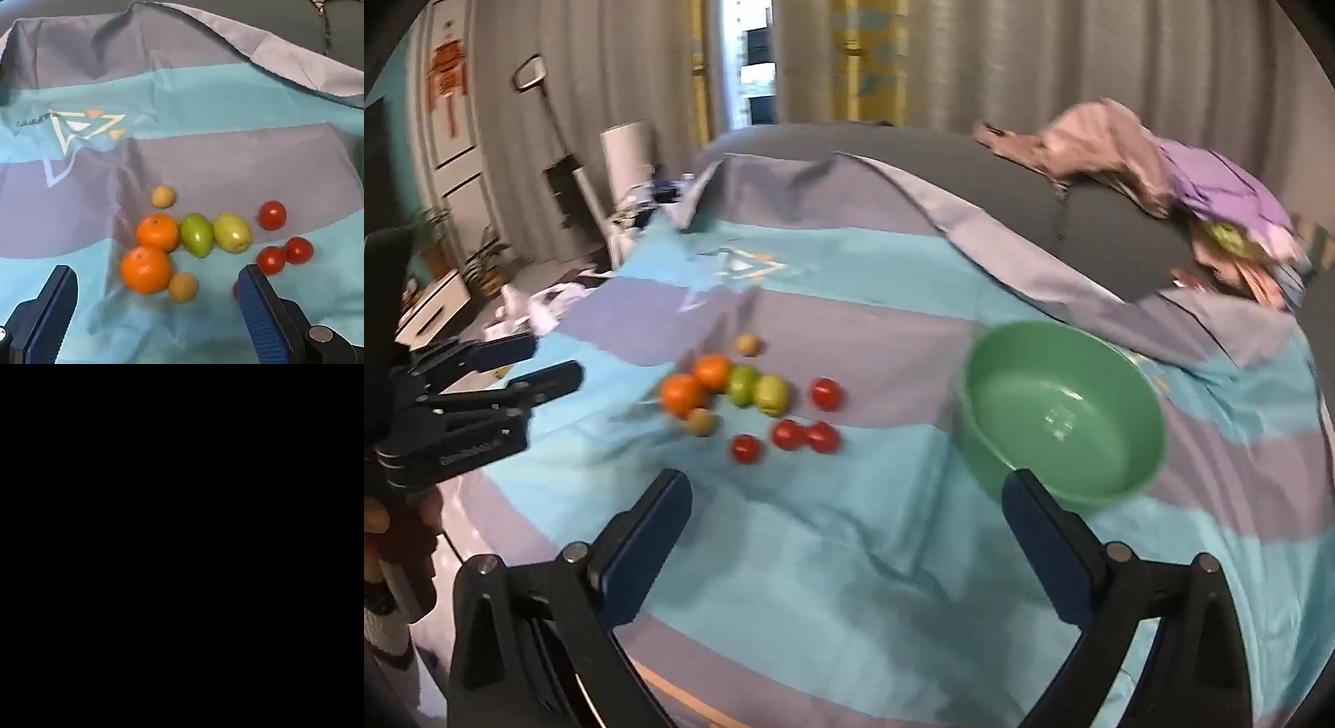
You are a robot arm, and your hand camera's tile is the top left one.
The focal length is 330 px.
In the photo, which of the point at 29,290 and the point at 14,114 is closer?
the point at 29,290

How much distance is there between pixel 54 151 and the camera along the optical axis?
0.448 metres

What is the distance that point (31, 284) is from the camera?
0.289 metres

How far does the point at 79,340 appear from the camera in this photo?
22.2 cm

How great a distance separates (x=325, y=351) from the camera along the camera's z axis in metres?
0.067

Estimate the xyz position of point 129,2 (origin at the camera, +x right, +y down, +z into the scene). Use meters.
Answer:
(-0.095, -0.340, 0.548)

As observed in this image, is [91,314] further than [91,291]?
No

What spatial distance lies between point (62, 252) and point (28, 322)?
26.2 cm

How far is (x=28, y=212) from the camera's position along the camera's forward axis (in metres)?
0.364

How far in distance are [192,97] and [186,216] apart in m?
0.294

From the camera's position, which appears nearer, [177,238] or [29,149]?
[177,238]

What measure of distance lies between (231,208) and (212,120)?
183mm

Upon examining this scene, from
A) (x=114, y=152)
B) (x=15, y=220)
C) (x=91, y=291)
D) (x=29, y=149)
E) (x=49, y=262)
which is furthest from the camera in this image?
(x=29, y=149)

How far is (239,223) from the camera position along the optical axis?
1.046 feet

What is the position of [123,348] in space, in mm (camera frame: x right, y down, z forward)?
(-43, 126, 221)

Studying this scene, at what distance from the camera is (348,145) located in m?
0.419

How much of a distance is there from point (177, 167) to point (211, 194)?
5.9cm

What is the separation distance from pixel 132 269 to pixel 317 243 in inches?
7.65

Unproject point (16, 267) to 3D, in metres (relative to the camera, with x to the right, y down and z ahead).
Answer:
(-0.173, 0.090, 0.304)

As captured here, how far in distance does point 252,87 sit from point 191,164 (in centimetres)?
26.2

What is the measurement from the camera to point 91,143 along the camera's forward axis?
1.497ft

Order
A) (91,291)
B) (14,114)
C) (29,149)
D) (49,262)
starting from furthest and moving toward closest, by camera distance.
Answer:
1. (14,114)
2. (29,149)
3. (49,262)
4. (91,291)

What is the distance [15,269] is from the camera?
30.2 cm
